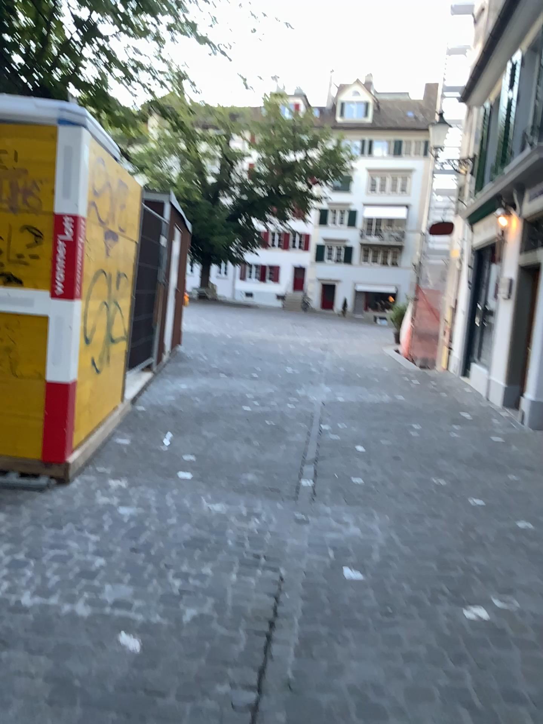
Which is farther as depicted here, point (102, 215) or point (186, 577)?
point (102, 215)

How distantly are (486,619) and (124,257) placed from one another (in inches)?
140

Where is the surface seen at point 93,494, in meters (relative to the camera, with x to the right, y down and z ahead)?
(-1.08, 0.86, 3.67)

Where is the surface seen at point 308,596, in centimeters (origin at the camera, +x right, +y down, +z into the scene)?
(16, 104, 258)

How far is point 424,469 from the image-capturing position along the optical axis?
4379 mm

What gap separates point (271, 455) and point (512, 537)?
214cm

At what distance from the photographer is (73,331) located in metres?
3.79

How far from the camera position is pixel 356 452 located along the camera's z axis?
483cm

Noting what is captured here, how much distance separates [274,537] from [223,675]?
1.14 m

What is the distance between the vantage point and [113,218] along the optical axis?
179 inches

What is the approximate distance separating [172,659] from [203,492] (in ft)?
6.43

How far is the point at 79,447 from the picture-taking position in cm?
414

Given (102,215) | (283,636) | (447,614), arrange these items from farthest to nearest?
1. (102,215)
2. (447,614)
3. (283,636)

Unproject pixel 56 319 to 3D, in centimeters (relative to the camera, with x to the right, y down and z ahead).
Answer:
(-130, -21, 365)

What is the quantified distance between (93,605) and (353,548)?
1297 millimetres

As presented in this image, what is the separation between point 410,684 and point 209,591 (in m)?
0.91

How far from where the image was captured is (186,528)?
3.28 meters

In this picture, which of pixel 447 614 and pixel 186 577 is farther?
pixel 186 577

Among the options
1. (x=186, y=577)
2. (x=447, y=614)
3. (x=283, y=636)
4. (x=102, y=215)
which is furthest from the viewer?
(x=102, y=215)

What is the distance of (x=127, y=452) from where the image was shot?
468 cm

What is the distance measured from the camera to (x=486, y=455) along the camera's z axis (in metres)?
4.86

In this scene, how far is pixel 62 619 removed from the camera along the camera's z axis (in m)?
2.26
